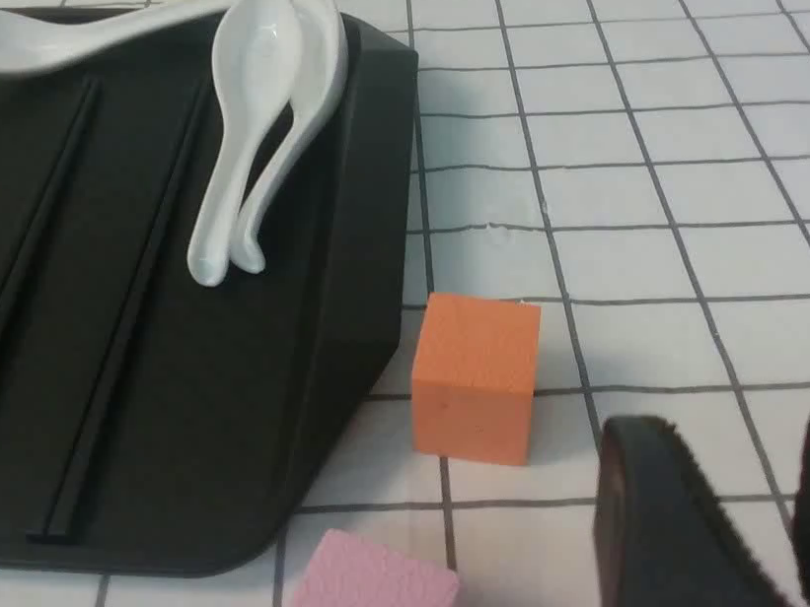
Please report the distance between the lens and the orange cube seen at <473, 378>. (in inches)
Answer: I'd say 8.5 inches.
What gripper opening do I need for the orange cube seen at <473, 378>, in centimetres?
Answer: Around 2.9 centimetres, I'd say.
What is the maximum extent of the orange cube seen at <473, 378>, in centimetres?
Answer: Estimated 4.2 centimetres.
